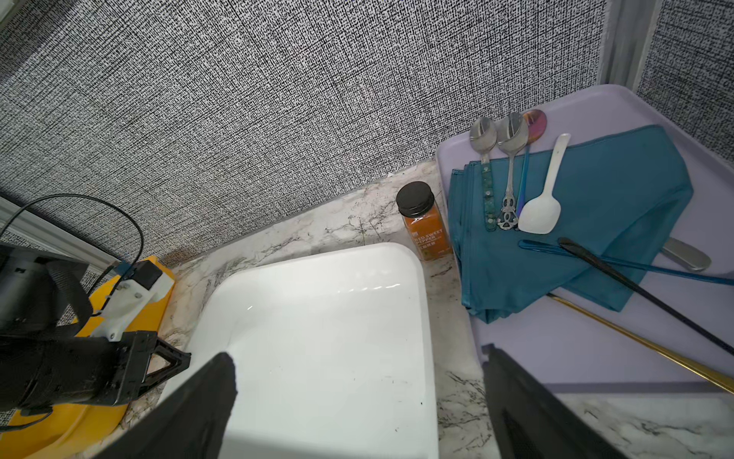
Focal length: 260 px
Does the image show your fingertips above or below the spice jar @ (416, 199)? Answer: below
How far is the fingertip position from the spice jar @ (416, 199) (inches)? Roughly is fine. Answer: 9
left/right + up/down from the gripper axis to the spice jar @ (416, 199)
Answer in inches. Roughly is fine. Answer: 3 to the right, 1 down
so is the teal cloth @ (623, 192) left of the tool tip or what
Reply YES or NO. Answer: NO
